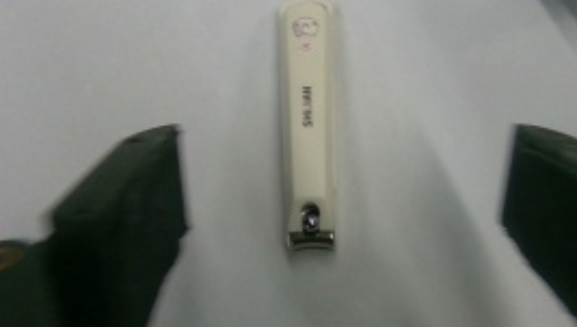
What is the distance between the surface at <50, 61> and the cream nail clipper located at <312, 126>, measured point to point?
Straight line: 8.2cm.

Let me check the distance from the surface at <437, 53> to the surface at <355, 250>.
They're about 6.1cm apart.

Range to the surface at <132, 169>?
It's 7.9cm away.

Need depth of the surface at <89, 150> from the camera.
13.5cm, roughly.

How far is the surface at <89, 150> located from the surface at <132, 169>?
Around 6.5cm.

